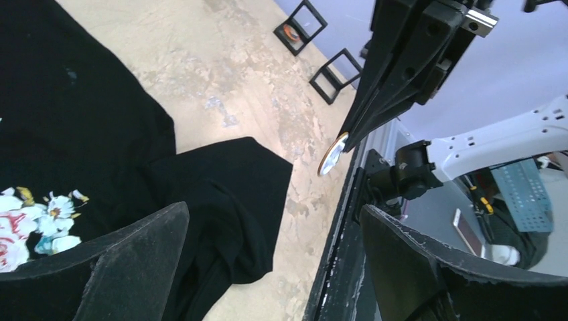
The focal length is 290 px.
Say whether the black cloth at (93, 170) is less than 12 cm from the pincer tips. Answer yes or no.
no
